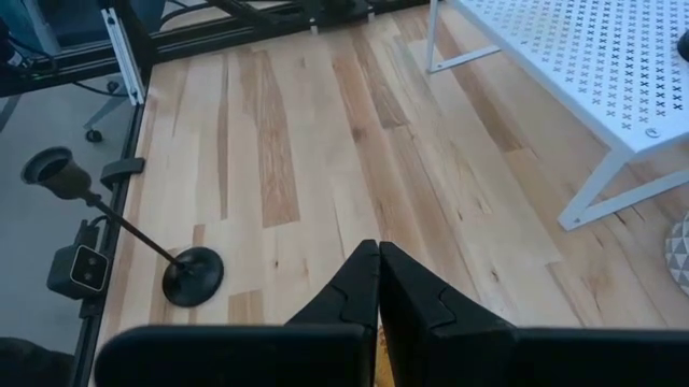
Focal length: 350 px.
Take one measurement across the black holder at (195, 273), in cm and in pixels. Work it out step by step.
True span ≈ 20.6 cm
Edges: (41, 152), (213, 294)
Span in the image = √((213 - 41)² + (294 - 152)²) = 223 px
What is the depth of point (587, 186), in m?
0.32
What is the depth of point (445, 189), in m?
0.42
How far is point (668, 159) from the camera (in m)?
0.41
